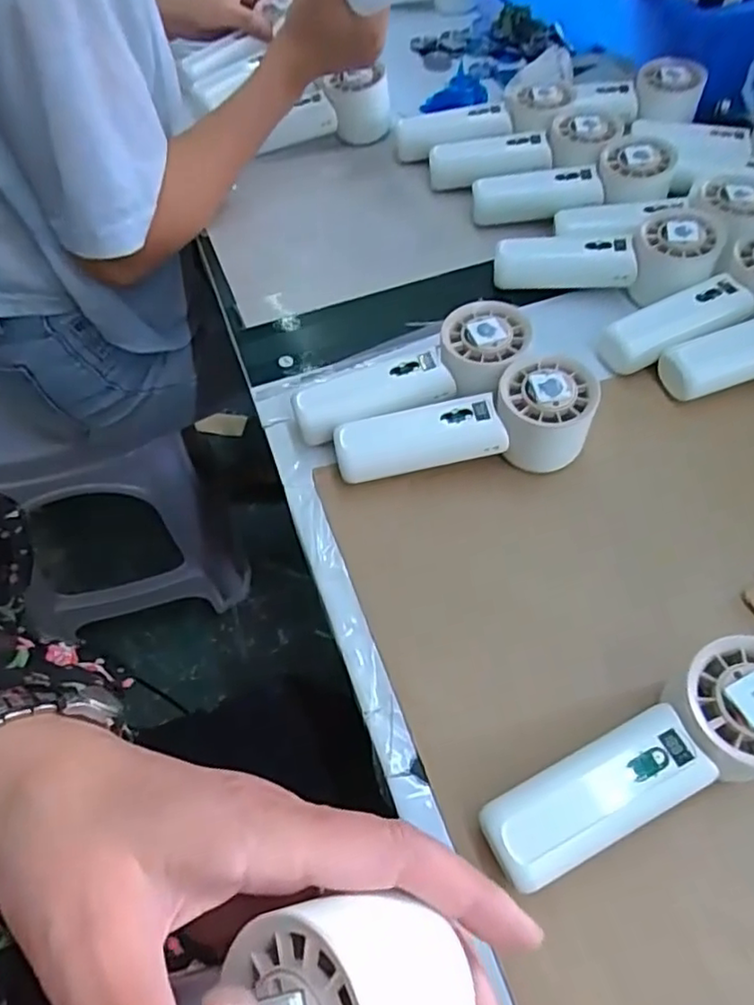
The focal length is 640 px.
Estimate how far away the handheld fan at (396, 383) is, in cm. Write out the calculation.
Edges: (301, 438), (531, 324)
Real span ≈ 16.6 cm
Span in the image = √((531 - 301)² + (438 - 324)²) = 257 px
Distance from the camera = focal length · real span / span in the image = 640 · 16.6 / 257 = 41.3 cm
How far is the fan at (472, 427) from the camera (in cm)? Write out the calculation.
Edges: (336, 429), (595, 414)
Real span ≈ 16.0 cm
Span in the image = √((595 - 336)² + (429 - 414)²) = 259 px
Distance from the camera = focal length · real span / span in the image = 640 · 16.0 / 259 = 39.5 cm
